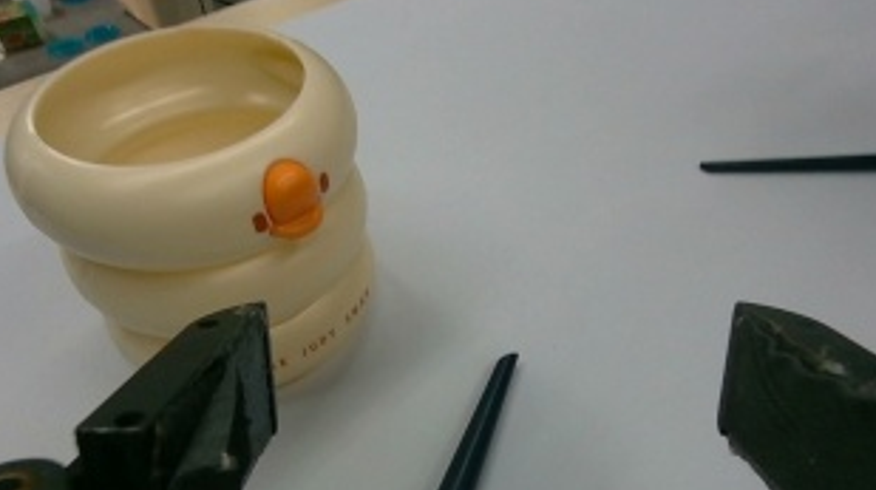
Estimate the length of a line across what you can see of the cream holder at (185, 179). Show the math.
Actual size ≈ 9.4 cm
Opposite edges: (43, 229), (363, 188)
Apparent size = sqrt((363 - 43)^2 + (229 - 188)^2) = 323 px
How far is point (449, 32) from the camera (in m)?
0.417
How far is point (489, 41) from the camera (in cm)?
40.9
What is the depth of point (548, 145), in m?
0.329
